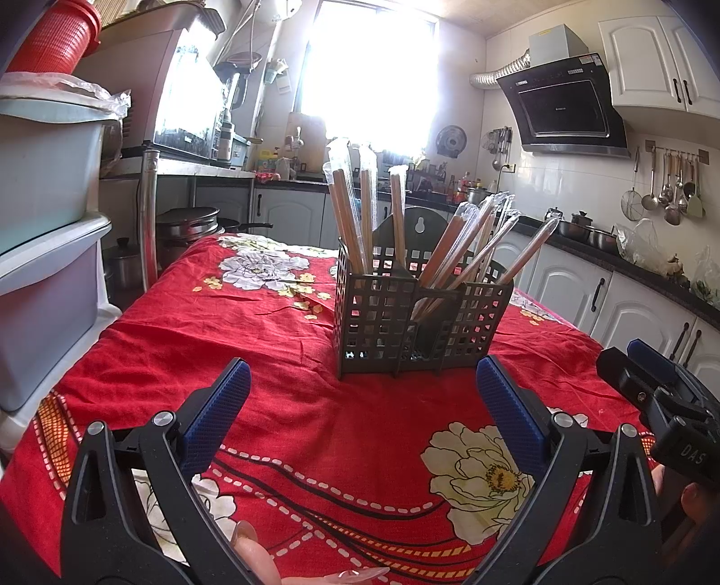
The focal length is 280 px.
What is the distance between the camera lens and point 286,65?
152.5 cm

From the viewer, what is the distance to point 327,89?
1854mm

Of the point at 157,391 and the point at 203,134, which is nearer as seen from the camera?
the point at 157,391

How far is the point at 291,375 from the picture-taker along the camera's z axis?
9.36 inches

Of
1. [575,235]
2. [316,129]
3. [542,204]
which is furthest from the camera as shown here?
[316,129]

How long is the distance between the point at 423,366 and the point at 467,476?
13.7 centimetres

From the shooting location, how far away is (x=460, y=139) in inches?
81.74

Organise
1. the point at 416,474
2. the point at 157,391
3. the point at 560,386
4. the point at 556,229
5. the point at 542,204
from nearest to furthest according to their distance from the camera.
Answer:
the point at 416,474 → the point at 157,391 → the point at 560,386 → the point at 556,229 → the point at 542,204

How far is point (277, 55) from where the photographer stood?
4.985ft

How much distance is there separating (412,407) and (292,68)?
2.384 meters

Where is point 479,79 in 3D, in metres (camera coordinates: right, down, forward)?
(1.081, -1.874, 1.798)

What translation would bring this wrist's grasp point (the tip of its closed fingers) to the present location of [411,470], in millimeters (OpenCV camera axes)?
(37, 94, 31)

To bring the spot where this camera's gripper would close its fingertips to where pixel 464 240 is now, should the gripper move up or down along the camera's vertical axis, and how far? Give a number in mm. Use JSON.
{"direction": "up", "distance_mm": 71}

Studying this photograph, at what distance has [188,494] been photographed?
3.9 centimetres

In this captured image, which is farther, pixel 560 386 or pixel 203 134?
pixel 203 134

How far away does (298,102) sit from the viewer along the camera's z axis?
1842 mm

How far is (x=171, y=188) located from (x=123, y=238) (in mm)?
627

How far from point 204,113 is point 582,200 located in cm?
186.1

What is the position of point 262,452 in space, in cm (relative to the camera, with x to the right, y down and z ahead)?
(-6.8, 11.6, 16.2)

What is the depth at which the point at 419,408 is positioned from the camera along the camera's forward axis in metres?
0.225

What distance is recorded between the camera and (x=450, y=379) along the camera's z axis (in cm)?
27.1

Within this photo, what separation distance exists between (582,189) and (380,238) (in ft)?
5.505

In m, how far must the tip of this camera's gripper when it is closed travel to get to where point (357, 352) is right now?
0.131

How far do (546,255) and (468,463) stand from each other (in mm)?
1125

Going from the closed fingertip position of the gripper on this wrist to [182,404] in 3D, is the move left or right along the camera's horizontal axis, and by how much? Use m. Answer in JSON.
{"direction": "left", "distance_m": 0.058}

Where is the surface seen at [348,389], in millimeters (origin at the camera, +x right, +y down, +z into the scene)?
(-9, 93, 241)
